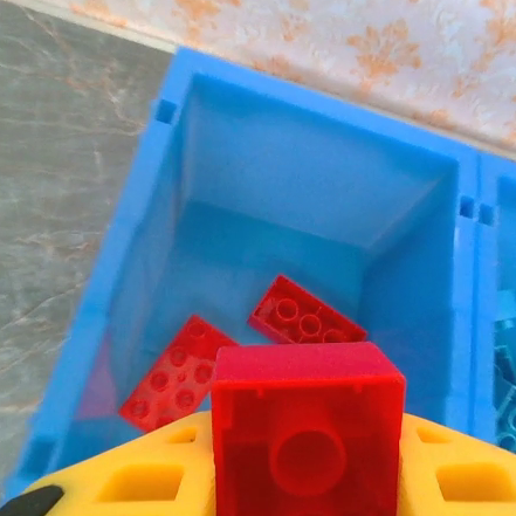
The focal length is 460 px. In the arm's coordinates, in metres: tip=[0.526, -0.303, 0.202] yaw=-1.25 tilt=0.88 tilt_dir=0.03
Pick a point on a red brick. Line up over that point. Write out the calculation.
Red brick: at (308, 438)
Spot straight below the gripper: (305, 439)
Error right in the image ≈ -0.006 m
Error up in the image ≈ 0.000 m
Image right, in the arm's axes = (cos(yaw), sin(yaw)) = (cos(-1.25), sin(-1.25)) = (0.315, -0.949)
Image up, in the arm's axes = (-sin(yaw), cos(yaw)) = (0.949, 0.315)
Move = error right × image right + error up × image up = -0.006 × (0.315, -0.949) + 0.000 × (0.949, 0.315) = (-0.002, 0.006) m
Target = tip + move = (0.526, -0.303) + (-0.002, 0.006) = (0.524, -0.297) m
Length of the move = √((-0.002)² + 0.006²) = 0.006 m
Lined up before moving (within 0.02 m)? 0.006 < 0.02, so yes
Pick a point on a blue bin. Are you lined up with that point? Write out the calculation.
Blue bin: at (155, 198)
Spot straight below the gripper: (305, 439)
Error right in the image ≈ -0.038 m
Error up in the image ≈ 0.094 m
Image right, in the arm's axes = (cos(yaw), sin(yaw)) = (cos(-1.25), sin(-1.25)) = (0.315, -0.949)
Image up, in the arm's axes = (-sin(yaw), cos(yaw)) = (0.949, 0.315)
Move = error right × image right + error up × image up = -0.038 × (0.315, -0.949) + 0.094 × (0.949, 0.315) = (0.077, 0.066) m
Target = tip + move = (0.526, -0.303) + (0.077, 0.066) = (0.603, -0.237) m
Length of the move = √(0.077² + 0.066²) = 0.101 m
Lined up (within 0.02 m)? 0.101 ≥ 0.02, so no
